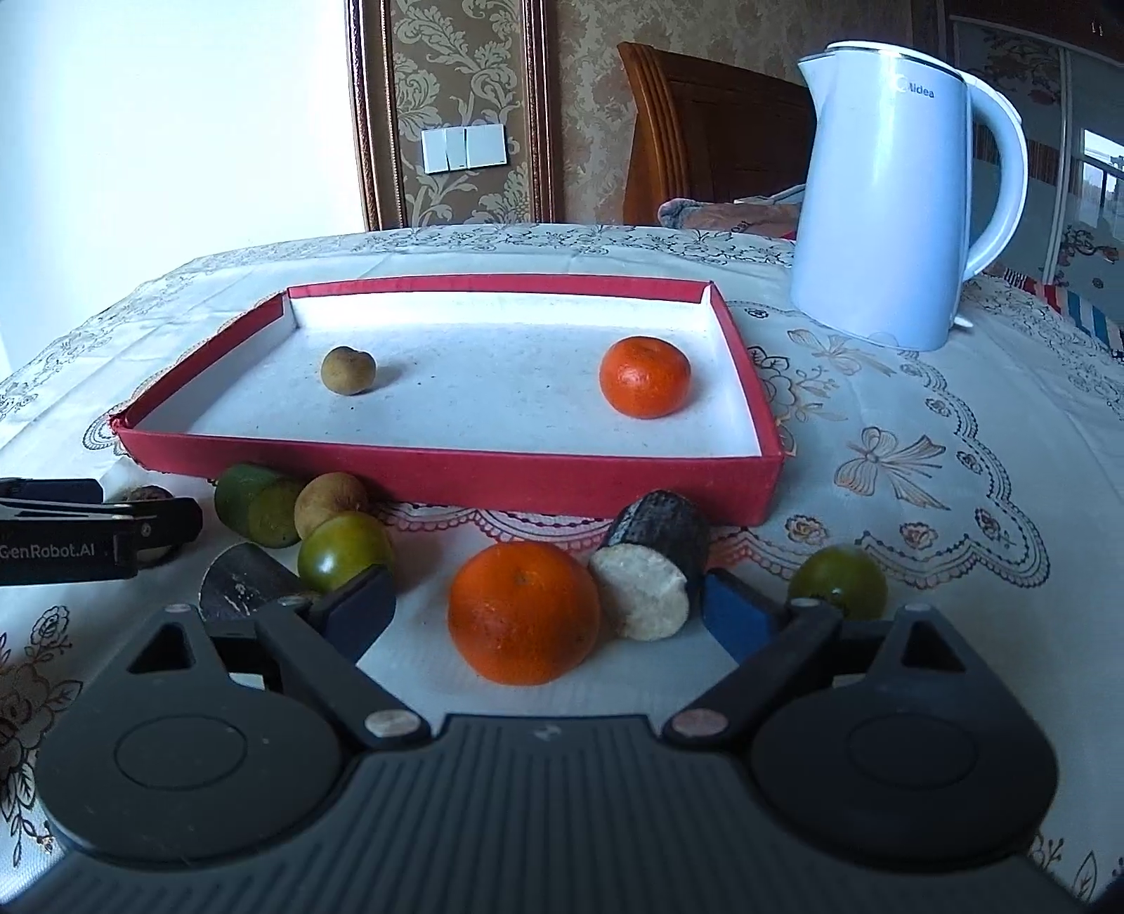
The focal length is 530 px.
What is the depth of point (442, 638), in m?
0.154
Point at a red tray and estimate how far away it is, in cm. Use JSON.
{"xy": [449, 477], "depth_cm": 19.0}
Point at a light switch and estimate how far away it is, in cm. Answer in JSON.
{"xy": [458, 147], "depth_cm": 89.7}
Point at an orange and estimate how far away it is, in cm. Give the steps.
Location: (645, 376)
Edge pixels: (598, 377), (691, 377)
Size in pixels = 691 − 598 = 93 px
True size ≈ 4.4 cm
Depth = focal length × true size ÷ size in pixels = 530 × 4.4 ÷ 93 = 25.1 cm
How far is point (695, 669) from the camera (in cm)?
14.1
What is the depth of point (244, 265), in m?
0.586
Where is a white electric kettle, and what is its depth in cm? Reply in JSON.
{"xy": [891, 188], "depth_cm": 27.9}
